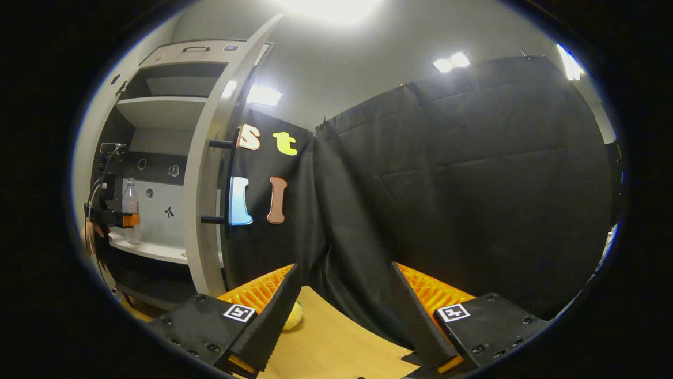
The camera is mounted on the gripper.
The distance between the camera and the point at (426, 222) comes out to 77 centimeters.
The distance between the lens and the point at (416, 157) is 84 centimeters.
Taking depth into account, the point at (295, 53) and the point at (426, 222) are 227 centimeters apart.
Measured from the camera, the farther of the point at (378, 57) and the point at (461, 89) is the point at (378, 57).
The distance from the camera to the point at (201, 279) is 15 centimeters.
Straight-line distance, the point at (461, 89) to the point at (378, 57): 148 centimeters.
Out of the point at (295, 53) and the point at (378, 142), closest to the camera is the point at (378, 142).
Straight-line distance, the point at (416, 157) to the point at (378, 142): 28 centimeters.
